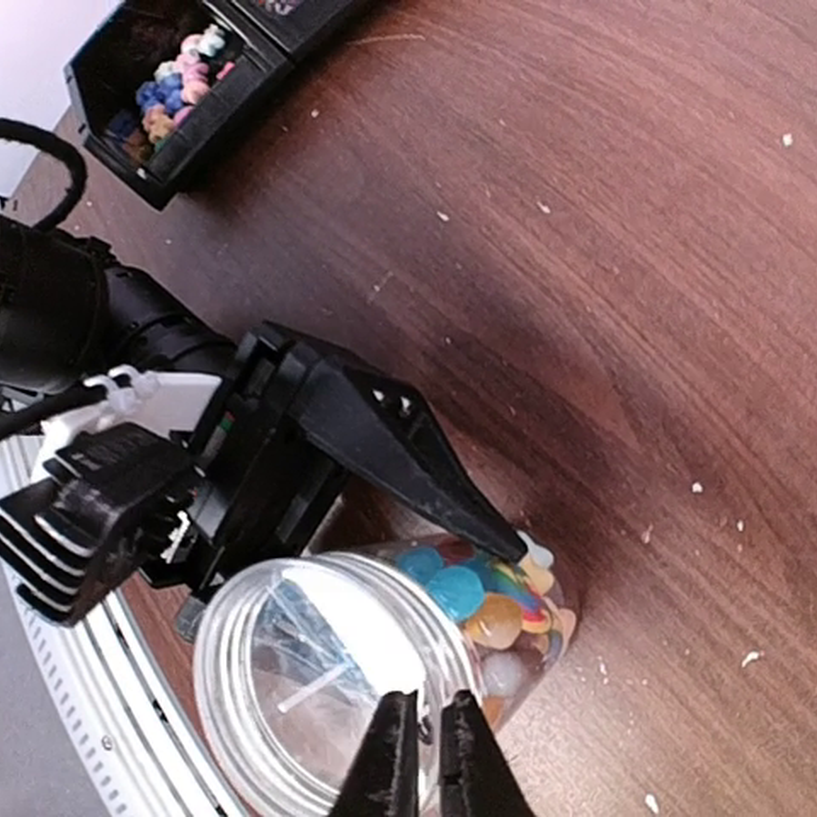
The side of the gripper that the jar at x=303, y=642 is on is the left.
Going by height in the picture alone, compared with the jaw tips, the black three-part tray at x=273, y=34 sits higher.
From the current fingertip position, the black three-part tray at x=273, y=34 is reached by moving 3 in to the left, 7 in up and 11 in forward.
